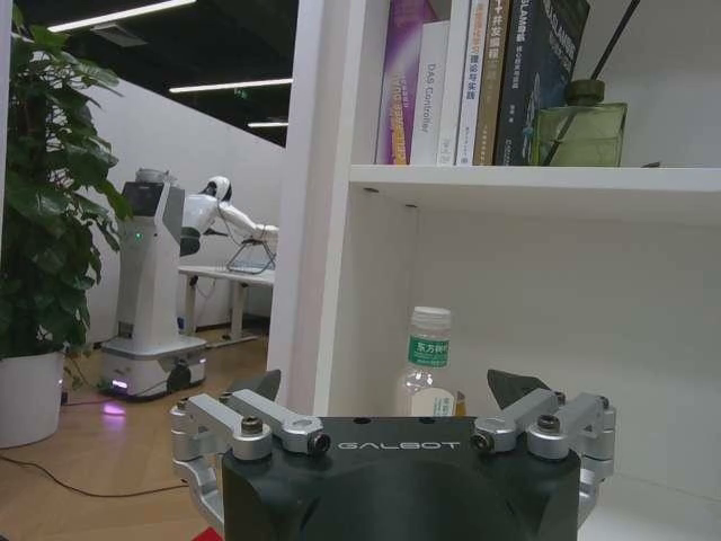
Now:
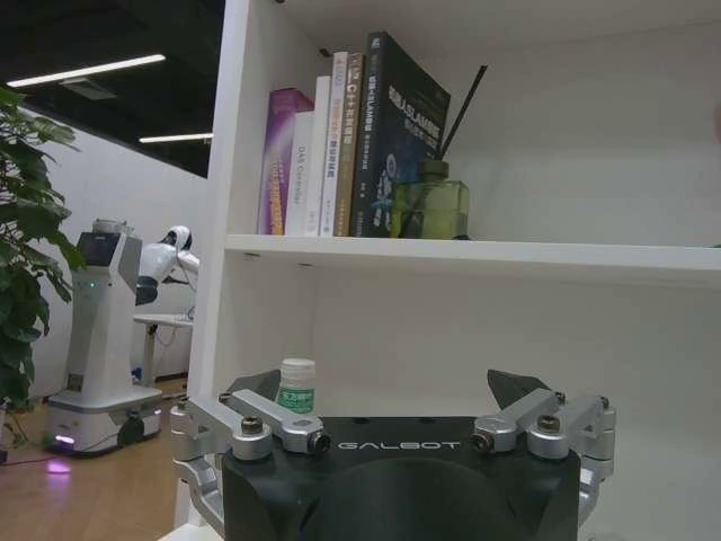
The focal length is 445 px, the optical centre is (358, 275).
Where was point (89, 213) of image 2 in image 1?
[131, 163]
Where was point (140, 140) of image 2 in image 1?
[169, 90]
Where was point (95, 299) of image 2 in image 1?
[141, 249]
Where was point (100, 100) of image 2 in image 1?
[130, 48]
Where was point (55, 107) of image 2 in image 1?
[85, 55]
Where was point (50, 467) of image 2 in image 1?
[106, 409]
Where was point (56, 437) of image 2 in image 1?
[112, 382]
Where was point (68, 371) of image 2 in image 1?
[118, 319]
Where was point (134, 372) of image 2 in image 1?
[178, 322]
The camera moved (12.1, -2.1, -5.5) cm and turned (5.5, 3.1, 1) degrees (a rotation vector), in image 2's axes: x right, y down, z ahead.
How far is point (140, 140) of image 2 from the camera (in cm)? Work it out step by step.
Same point in image 1: (169, 90)
Lens distortion: small
Without the rotation = (169, 90) rotated by (-5.5, -3.1, -1) degrees = (144, 138)
Disparity in x = 144 - 140 = 4 px, too small to triangulate
Estimated depth ~ 716.3 cm
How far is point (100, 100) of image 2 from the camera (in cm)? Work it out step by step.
Same point in image 1: (130, 48)
Lens distortion: small
Without the rotation = (130, 48) rotated by (-5.5, -3.1, -1) degrees = (106, 98)
Disparity in x = 106 - 100 = 6 px, too small to triangulate
Estimated depth ~ 665.5 cm
